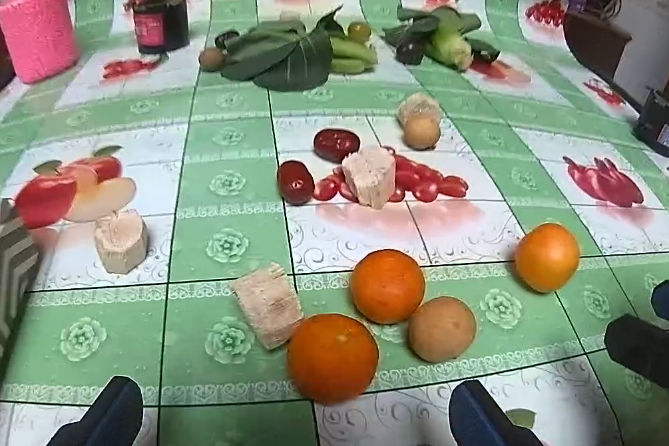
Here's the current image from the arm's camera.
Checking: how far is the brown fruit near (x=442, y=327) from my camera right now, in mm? 147 mm.
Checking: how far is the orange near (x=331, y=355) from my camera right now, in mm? 135 mm.
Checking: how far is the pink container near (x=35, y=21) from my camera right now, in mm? 288 mm.
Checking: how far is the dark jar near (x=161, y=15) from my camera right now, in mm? 330 mm.
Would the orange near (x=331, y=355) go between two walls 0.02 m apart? Nope.
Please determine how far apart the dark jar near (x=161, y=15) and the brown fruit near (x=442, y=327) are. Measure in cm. 38.2 cm.
